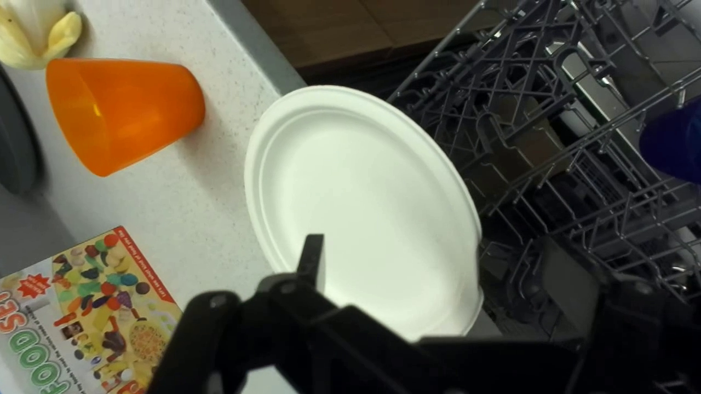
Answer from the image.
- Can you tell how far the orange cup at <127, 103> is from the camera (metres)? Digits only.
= 0.255
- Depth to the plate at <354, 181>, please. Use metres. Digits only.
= 0.242
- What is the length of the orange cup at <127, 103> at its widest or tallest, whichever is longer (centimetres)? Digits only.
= 9.8
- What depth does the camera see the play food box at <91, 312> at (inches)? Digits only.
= 18.1
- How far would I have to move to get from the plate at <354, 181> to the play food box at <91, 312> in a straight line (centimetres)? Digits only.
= 39.6
